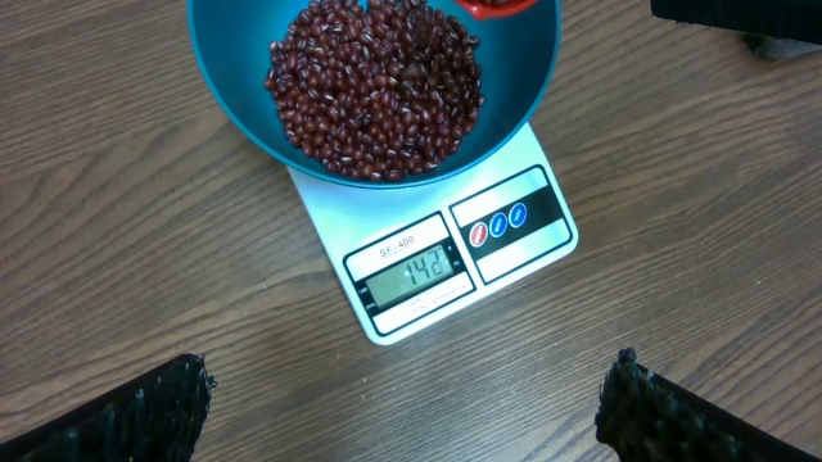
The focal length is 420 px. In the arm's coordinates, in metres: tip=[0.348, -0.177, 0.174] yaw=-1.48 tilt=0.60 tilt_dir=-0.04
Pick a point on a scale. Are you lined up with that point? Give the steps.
Scale: at (333, 204)
Going straight down, the gripper lands at: (387, 323)
Error right in the image ≈ -0.034 m
Error up in the image ≈ 0.071 m
Image right, in the arm's axes = (cos(yaw), sin(yaw)) = (cos(-1.48), sin(-1.48)) = (0.091, -0.996)
Image up, in the arm's axes = (-sin(yaw), cos(yaw)) = (0.996, 0.091)
Move = error right × image right + error up × image up = -0.034 × (0.091, -0.996) + 0.071 × (0.996, 0.091) = (0.068, 0.040) m
Goal = tip + move = (0.348, -0.177) + (0.068, 0.040) = (0.416, -0.137) m
Distance to move = √(0.068² + 0.040²) = 0.079 m
Lined up (within 0.02 m)? 0.079 ≥ 0.02, so no
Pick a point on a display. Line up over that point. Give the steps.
Display: at (411, 268)
Going straight down, the gripper lands at: (387, 323)
Error right in the image ≈ 0.015 m
Error up in the image ≈ 0.034 m
Image right, in the arm's axes = (cos(yaw), sin(yaw)) = (cos(-1.48), sin(-1.48)) = (0.091, -0.996)
Image up, in the arm's axes = (-sin(yaw), cos(yaw)) = (0.996, 0.091)
Move = error right × image right + error up × image up = 0.015 × (0.091, -0.996) + 0.034 × (0.996, 0.091) = (0.035, -0.012) m
Goal = tip + move = (0.348, -0.177) + (0.035, -0.012) = (0.383, -0.189) m
Distance to move = √(0.035² + (-0.012)²) = 0.037 m
Lined up to begin with (within 0.02 m)? 0.037 ≥ 0.02, so no
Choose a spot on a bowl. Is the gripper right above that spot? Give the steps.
Bowl: at (231, 89)
Going straight down, the gripper lands at: (387, 323)
Error right in the image ≈ -0.076 m
Error up in the image ≈ 0.112 m
Image right, in the arm's axes = (cos(yaw), sin(yaw)) = (cos(-1.48), sin(-1.48)) = (0.091, -0.996)
Image up, in the arm's axes = (-sin(yaw), cos(yaw)) = (0.996, 0.091)
Move = error right × image right + error up × image up = -0.076 × (0.091, -0.996) + 0.112 × (0.996, 0.091) = (0.105, 0.086) m
Goal = tip + move = (0.348, -0.177) + (0.105, 0.086) = (0.453, -0.091) m
Distance to move = √(0.105² + 0.086²) = 0.136 m
Lined up (within 0.02 m)? 0.136 ≥ 0.02, so no
